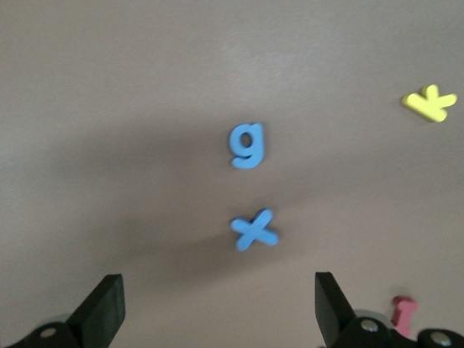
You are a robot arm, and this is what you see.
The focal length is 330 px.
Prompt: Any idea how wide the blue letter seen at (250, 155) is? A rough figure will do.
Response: About 24 mm.

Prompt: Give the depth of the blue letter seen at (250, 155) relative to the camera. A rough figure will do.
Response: It's roughly 240 mm from the lens.

